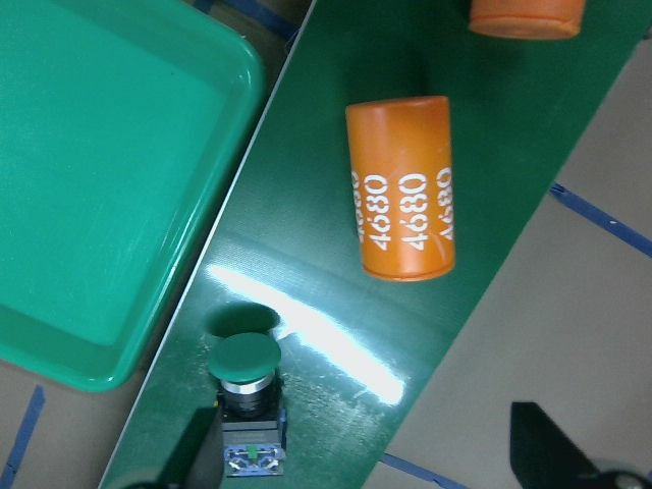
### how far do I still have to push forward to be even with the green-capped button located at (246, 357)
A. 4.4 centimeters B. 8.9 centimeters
B

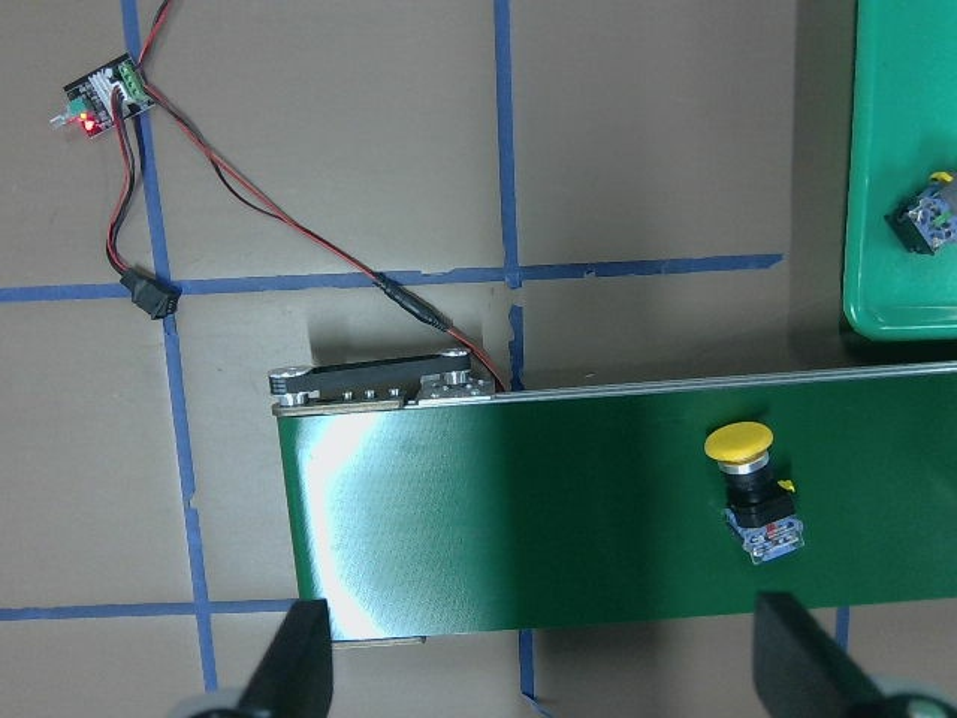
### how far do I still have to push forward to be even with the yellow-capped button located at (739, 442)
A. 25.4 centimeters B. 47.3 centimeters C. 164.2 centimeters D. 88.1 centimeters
A

